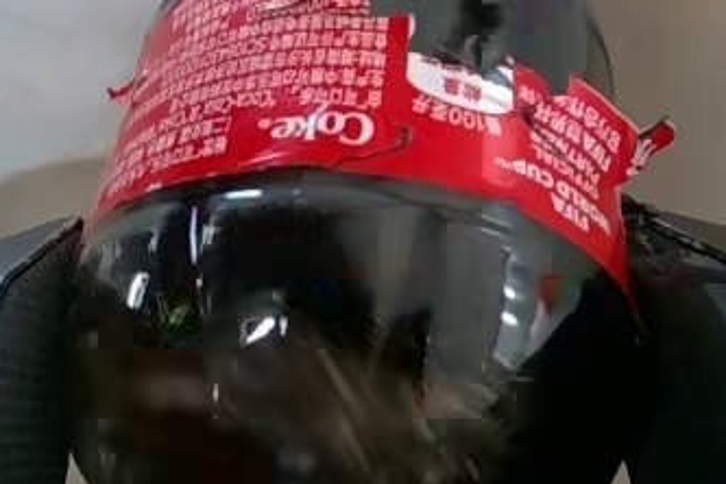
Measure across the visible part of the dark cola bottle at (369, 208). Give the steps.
Real size ≈ 5.0 cm
Edge pixels: (100, 189), (622, 227)
Size in the image = √((622 - 100)² + (227 - 189)²) = 523 px
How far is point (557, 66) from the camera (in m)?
0.08
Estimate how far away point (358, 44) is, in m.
0.08
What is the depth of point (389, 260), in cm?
6.8
